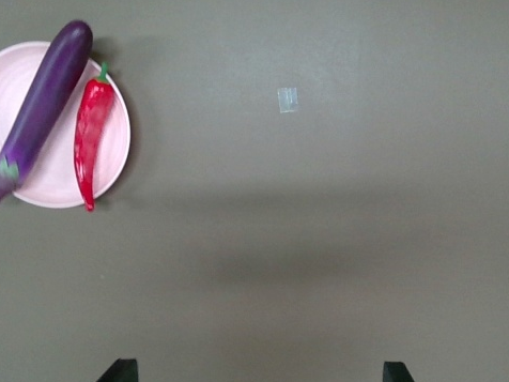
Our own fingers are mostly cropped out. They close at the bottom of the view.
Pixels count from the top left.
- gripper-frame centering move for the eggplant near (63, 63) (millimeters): left: 245 / up: 203
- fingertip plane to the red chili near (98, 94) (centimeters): 34
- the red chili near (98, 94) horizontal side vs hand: left
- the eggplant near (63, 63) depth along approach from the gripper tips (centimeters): 32
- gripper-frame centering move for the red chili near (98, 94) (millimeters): left: 217 / up: 173
